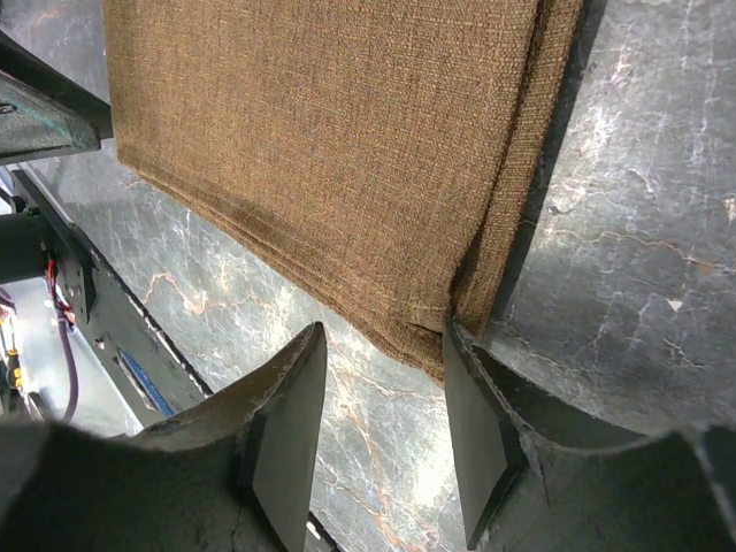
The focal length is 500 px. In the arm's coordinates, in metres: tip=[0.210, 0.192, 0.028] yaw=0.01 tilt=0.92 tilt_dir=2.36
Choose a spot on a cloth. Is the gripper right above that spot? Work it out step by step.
Cloth: pixel (332, 120)
Going straight down, the gripper lands at: (413, 321)
Offset right in the image ≈ -0.039 m
Offset up in the image ≈ 0.061 m
Image right, in the arm's axes = (cos(yaw), sin(yaw)) = (cos(0.01), sin(0.01)) = (1.000, 0.010)
Image up, in the arm's axes = (-sin(yaw), cos(yaw)) = (-0.010, 1.000)
Move = offset right × image right + offset up × image up = -0.039 × (1.000, 0.010) + 0.061 × (-0.010, 1.000) = (-0.040, 0.061) m
Goal = tip + move = (0.210, 0.192) + (-0.040, 0.061) = (0.170, 0.253) m
Length of the move = √((-0.040)² + 0.061²) = 0.073 m
Lined up (within 0.02 m)? 0.073 ≥ 0.02, so no
